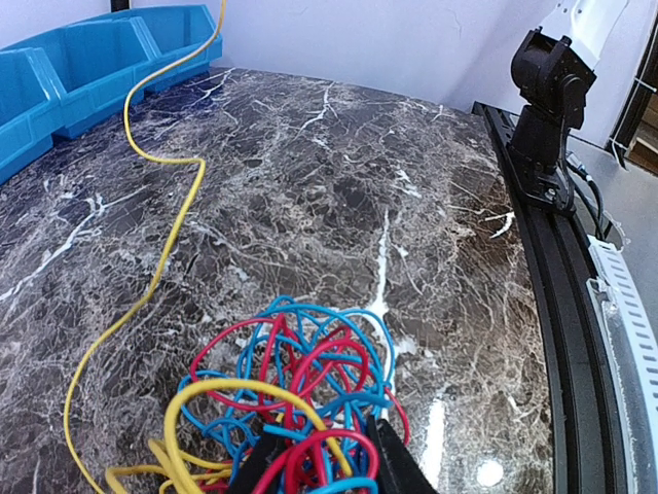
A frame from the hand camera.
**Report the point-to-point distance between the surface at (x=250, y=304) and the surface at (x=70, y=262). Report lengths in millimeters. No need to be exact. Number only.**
131

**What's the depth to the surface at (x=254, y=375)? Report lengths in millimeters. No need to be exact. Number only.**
161

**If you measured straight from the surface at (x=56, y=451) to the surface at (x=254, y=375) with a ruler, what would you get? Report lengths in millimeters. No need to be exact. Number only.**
109

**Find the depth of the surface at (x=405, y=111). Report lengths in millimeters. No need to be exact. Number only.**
437

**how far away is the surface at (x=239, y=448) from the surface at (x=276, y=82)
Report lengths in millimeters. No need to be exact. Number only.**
477

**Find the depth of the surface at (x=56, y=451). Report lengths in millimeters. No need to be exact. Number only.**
113

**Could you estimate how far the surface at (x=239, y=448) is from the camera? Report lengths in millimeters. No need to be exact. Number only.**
130

